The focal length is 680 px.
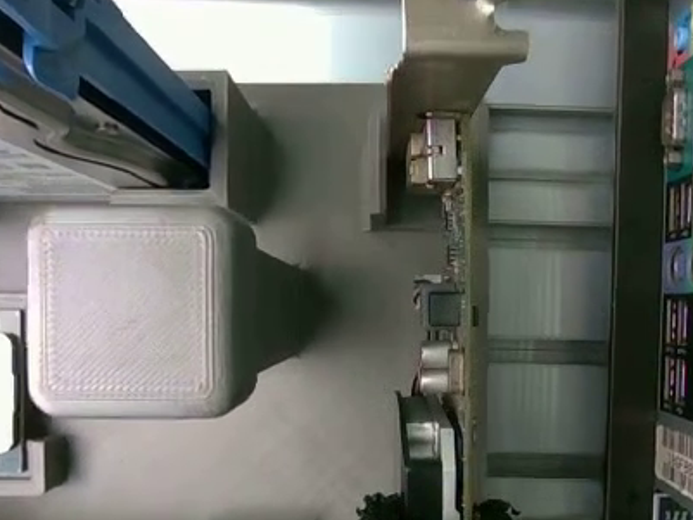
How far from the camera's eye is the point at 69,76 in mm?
116

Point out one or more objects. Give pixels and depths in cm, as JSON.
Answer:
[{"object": "gpu", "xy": [427, 453], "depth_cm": 14.1}]

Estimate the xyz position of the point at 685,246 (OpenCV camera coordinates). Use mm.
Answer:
(100, -4, 194)

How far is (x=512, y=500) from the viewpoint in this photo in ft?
0.749

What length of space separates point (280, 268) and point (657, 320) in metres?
0.120

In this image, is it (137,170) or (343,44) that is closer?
(137,170)

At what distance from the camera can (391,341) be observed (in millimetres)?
230

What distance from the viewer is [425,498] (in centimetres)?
13.7

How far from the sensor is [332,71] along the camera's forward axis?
0.241m

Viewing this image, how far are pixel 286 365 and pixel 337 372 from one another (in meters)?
0.018

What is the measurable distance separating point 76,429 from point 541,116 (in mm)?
193

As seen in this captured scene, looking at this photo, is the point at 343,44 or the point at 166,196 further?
the point at 343,44

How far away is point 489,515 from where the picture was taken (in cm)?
14.1

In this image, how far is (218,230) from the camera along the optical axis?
0.093 metres

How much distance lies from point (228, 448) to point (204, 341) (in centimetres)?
15.2

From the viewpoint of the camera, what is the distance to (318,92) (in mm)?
236

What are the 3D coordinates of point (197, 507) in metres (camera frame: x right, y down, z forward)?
(-0.051, 0.085, 0.231)
